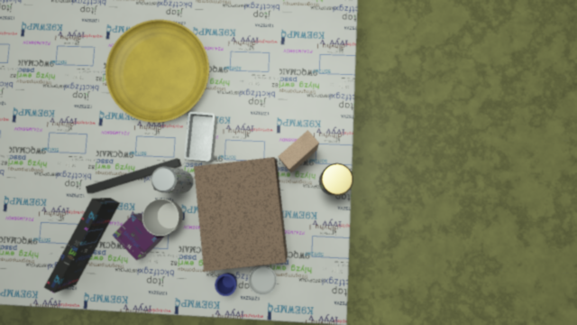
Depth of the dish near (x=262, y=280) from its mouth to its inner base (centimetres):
1.2 cm
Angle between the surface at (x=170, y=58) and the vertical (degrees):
90 deg
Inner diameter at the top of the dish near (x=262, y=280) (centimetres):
6.1 cm
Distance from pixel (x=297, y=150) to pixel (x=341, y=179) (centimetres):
10.5 cm
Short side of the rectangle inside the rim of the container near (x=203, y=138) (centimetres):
5.3 cm
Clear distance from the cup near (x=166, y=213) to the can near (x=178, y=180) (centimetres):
1.6 cm
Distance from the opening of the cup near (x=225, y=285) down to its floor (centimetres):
4.1 cm
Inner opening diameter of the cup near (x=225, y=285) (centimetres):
3.9 cm
